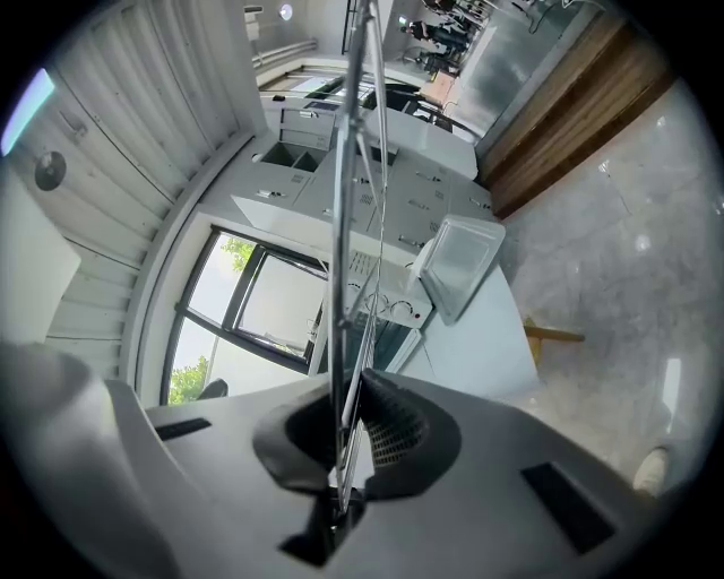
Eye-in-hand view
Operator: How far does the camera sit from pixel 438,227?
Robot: 95.6 centimetres
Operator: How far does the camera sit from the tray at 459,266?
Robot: 37.7 centimetres
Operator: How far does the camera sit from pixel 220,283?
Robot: 143.9 centimetres
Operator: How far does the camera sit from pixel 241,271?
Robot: 149.7 centimetres
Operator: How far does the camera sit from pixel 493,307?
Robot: 24.9 centimetres
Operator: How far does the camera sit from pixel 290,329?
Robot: 156.6 centimetres
